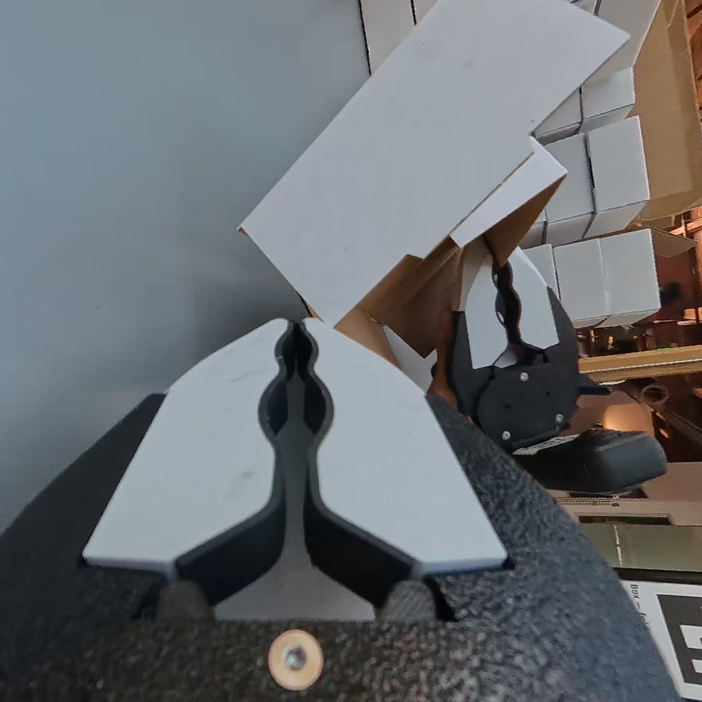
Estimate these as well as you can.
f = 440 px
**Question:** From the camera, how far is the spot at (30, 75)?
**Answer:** Approximately 0.106 meters.

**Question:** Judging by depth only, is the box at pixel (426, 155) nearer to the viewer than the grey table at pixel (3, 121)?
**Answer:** Nope.

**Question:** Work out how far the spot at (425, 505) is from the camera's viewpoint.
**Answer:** Its depth is about 0.072 meters.

